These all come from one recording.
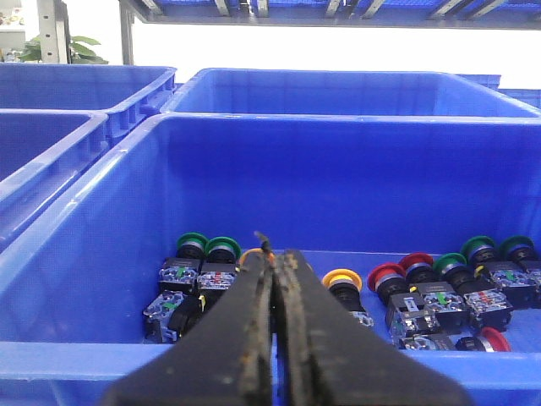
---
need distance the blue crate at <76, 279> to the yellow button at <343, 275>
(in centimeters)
24.6 cm
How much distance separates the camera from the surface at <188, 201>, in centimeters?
45.3 cm
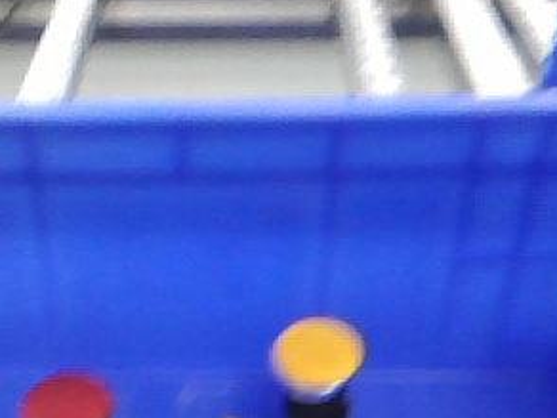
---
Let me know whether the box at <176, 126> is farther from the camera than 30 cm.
yep
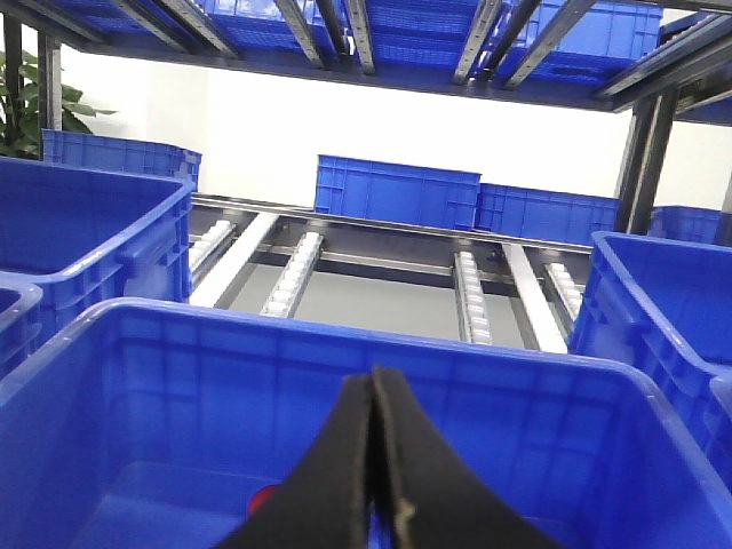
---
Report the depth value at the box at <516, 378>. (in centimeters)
42.0 cm
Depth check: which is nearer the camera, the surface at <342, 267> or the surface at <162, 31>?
the surface at <342, 267>
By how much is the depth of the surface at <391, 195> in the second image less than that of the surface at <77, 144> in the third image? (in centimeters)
123.4 cm
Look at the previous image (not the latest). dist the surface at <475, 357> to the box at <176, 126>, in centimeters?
19.7 cm
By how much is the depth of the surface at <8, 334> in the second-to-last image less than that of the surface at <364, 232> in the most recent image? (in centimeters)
54.9 cm
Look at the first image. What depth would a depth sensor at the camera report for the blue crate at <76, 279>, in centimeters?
24.1 cm
